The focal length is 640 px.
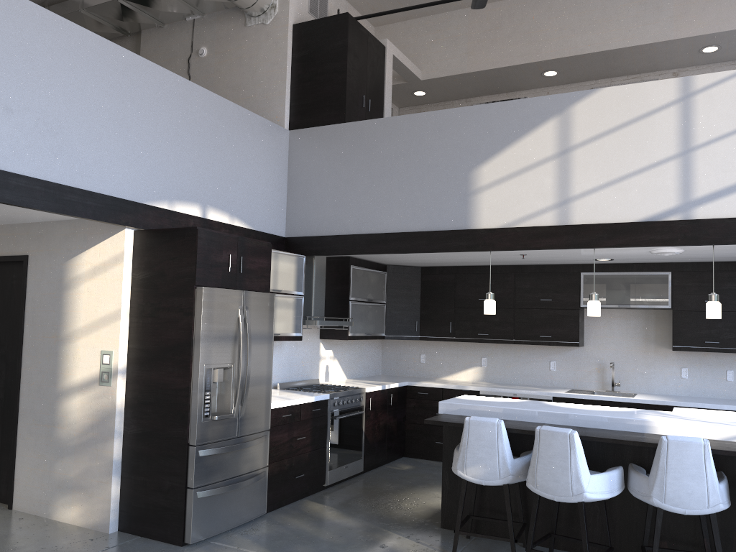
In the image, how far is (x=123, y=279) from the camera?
4.65 metres

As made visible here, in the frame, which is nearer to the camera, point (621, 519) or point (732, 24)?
point (621, 519)

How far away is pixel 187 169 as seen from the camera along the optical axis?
17.1 ft

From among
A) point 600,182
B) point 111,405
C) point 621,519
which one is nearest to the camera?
point 621,519

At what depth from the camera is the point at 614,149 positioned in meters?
5.04

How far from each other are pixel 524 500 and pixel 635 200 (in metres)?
2.44

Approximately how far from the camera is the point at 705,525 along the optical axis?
158 inches

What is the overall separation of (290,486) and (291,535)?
773 mm

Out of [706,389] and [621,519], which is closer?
[621,519]

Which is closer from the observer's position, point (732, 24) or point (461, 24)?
point (732, 24)

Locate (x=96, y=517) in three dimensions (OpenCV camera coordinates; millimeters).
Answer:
(-1957, 1674, 4598)

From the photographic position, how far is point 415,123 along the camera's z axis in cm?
586

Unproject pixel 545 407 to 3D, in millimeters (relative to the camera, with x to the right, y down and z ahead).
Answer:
(1344, 917, 4815)

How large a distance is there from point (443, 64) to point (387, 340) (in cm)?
356

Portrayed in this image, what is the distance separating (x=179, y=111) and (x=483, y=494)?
3816mm

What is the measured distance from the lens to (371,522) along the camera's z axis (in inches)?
196

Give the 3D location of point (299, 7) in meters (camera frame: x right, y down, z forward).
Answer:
(-0.73, -2.95, 6.75)

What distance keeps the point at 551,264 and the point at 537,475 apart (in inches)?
147

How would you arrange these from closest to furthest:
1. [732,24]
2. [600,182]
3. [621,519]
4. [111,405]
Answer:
1. [621,519]
2. [111,405]
3. [600,182]
4. [732,24]

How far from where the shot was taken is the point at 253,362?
16.0ft

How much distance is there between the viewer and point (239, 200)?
5.81 m

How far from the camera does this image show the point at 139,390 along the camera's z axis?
4595 mm

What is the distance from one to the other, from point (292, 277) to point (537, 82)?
4.21 metres
